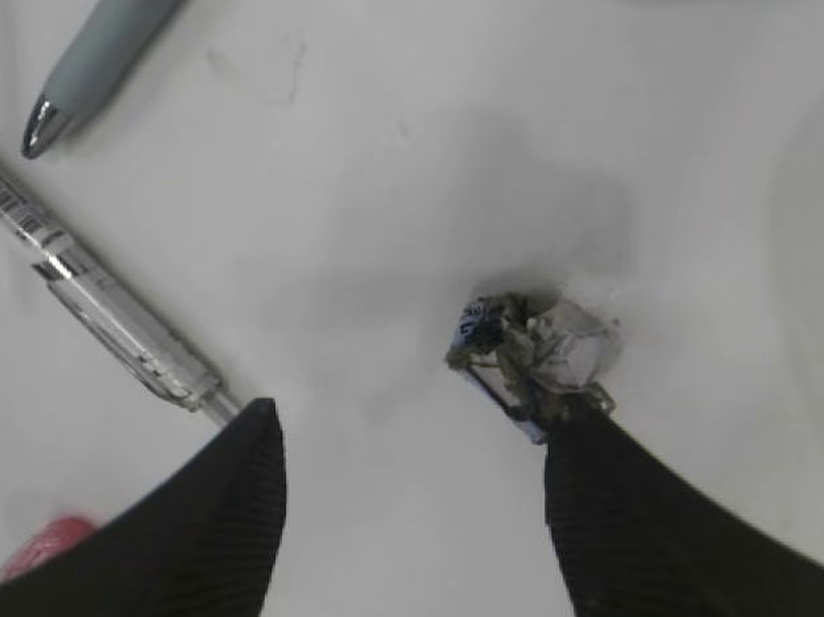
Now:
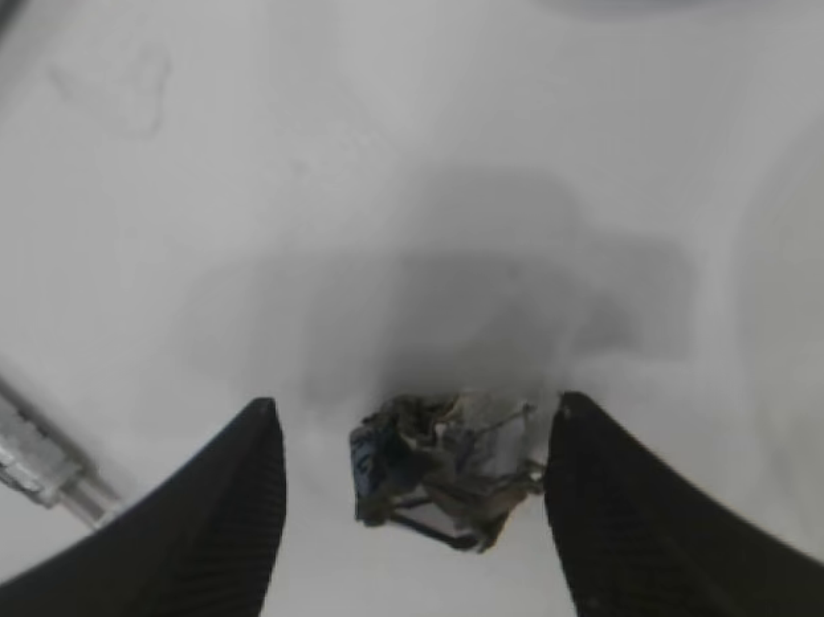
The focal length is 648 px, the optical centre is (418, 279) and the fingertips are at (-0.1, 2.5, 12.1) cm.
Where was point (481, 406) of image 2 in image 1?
[568, 315]
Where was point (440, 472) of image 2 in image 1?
[518, 352]
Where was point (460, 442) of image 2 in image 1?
[545, 341]
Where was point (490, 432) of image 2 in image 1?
[570, 340]
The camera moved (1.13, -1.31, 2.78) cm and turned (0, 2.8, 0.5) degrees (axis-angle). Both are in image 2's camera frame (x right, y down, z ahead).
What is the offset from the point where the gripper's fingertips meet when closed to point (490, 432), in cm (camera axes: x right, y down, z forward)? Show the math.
In image 1: (570, 340)
Lens distortion: small
With the camera's turn undone = (570, 340) rotated by (0, -2.8, -0.5) degrees = (537, 338)
Shift in y = 338 - 432 = -94 px
Pixels from centre = 338 - 279 = 59 px
Depth = (focal length * move down - pixels from centre * move ahead) / shift = (648 * (-1.31) - 59 * 2.78) / (-94) = (-848.88 - 164.02) / (-94) = -1012.9 / (-94) = 10.8 cm
Right of the camera = (x - centre x) * depth / focal length = (490 - 418) * 10.8 / 648 = 1.2 cm
Down from the camera = (y - centre y) * depth / focal length = (432 - 279) * 10.8 / 648 = 2.6 cm
From the fingertips = (right, down, depth) - fingertips = (1.2, 2.6, 10.8) - (-0.1, 2.5, 12.1) = (1.3, 0.1, -1.3) cm
Is that point where the fingertips would close? yes
